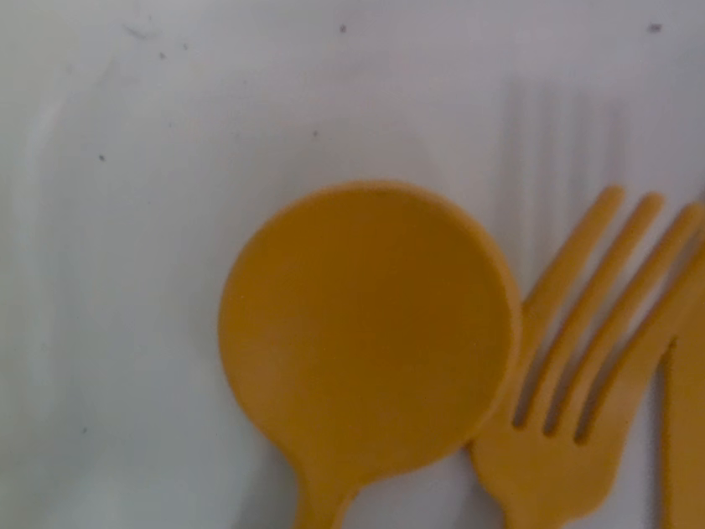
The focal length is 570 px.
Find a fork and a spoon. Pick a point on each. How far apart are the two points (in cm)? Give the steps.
Fork: pixel (549, 442), depth ≈ 8.8 cm
Spoon: pixel (370, 295), depth ≈ 7.8 cm
Offset in the image plane ≈ 3.6 cm
Depth offset = 8.8 − 7.8 = 1.0 cm
Distance = √(offset in the image plane² + depth offset²) = √(3.6² + 1.0²) = 3.7 cm
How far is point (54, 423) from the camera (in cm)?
9.6
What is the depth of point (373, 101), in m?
0.084
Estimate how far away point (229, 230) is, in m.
0.089
